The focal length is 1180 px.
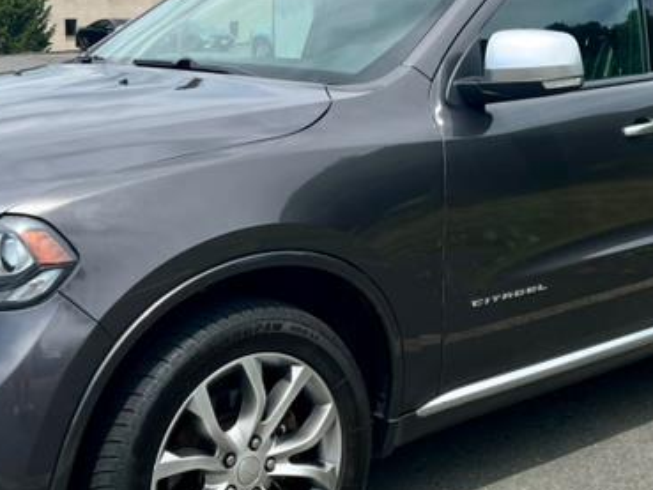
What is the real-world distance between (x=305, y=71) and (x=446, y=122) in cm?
49

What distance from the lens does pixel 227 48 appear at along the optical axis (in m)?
3.97

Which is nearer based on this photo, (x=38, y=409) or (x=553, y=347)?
(x=38, y=409)

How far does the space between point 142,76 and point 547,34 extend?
126 centimetres

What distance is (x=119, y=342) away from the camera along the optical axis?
2607mm

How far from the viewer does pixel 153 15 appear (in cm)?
468

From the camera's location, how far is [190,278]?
270cm

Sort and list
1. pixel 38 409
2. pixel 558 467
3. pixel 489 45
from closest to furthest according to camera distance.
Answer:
pixel 38 409
pixel 489 45
pixel 558 467

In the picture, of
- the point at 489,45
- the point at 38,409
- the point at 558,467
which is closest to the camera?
the point at 38,409

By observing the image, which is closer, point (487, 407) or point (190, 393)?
point (190, 393)

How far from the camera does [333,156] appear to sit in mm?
3018

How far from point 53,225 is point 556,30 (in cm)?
181

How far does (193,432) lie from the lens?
282 cm

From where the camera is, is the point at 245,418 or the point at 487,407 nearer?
the point at 245,418

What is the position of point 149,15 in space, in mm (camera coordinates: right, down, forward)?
(-718, -934, 4750)

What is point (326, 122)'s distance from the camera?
3.08m

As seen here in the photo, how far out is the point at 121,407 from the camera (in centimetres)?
267

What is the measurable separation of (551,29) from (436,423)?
50.3 inches

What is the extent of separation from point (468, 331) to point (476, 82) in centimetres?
70

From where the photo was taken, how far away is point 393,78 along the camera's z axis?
3278 mm

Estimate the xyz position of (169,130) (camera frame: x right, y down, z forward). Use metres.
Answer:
(-0.39, -0.29, 2.92)

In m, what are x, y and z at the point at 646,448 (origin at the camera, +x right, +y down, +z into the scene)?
(1.11, 0.70, 4.10)

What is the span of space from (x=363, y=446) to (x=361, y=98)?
93cm
